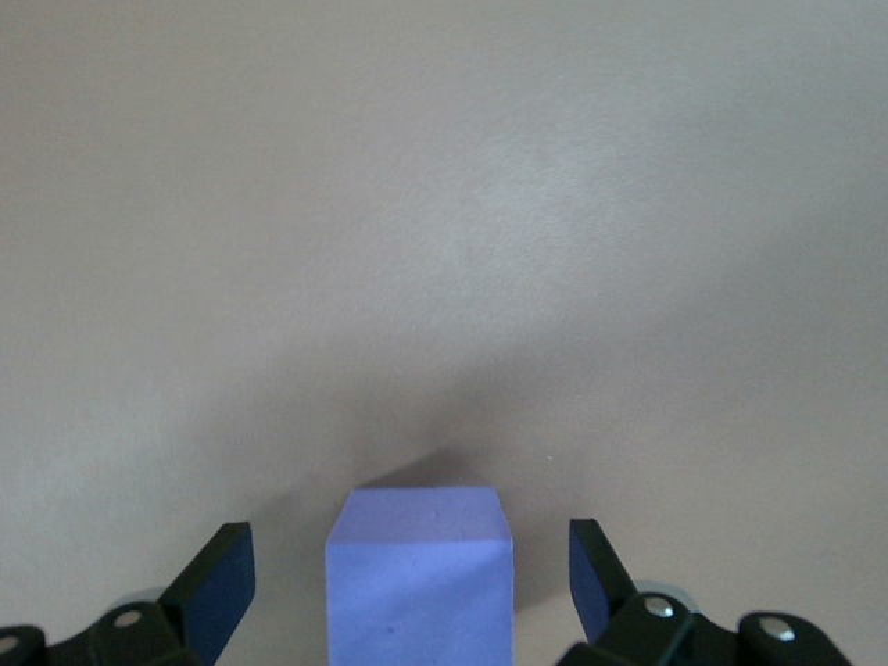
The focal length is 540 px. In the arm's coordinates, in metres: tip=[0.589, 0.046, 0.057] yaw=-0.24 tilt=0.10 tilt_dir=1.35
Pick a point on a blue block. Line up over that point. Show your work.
Blue block: at (421, 572)
Where the gripper would land: (420, 475)
Gap right in the image ≈ 0.003 m
Gap up in the image ≈ -0.016 m
Image right, in the arm's axes = (cos(yaw), sin(yaw)) = (cos(-0.24), sin(-0.24)) = (0.971, -0.238)
Image up, in the arm's axes = (-sin(yaw), cos(yaw)) = (0.238, 0.971)
Move = gap right * image right + gap up * image up = 0.003 * (0.971, -0.238) + (-0.016) * (0.238, 0.971) = (-0.001, -0.016) m
New position = tip + move = (0.589, 0.046) + (-0.001, -0.016) = (0.588, 0.030) m
Distance to move = sqrt((-0.001)^2 + (-0.016)^2) = 0.016 m
Lined up to begin with (within 0.02 m)? 0.016 < 0.02, so yes
